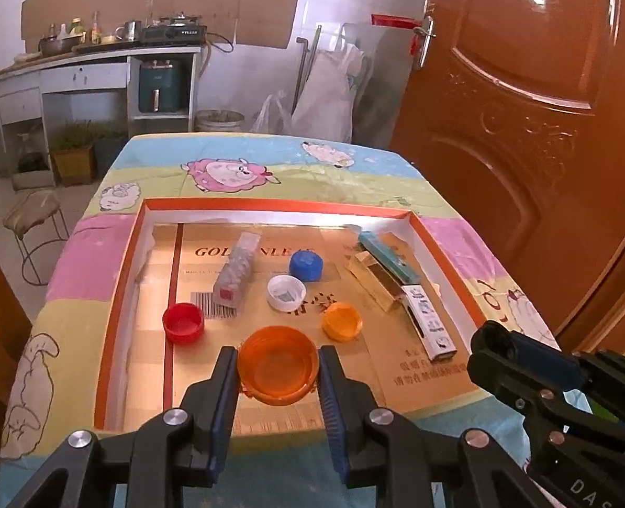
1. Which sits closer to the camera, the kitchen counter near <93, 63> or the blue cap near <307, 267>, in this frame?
the blue cap
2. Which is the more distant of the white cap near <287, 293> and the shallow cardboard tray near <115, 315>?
the white cap
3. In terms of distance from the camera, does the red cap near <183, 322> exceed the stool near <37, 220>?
no
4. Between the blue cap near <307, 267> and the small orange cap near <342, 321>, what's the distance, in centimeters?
6.1 cm
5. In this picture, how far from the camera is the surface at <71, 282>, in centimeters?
21.9 cm
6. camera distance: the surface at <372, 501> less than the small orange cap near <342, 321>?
yes
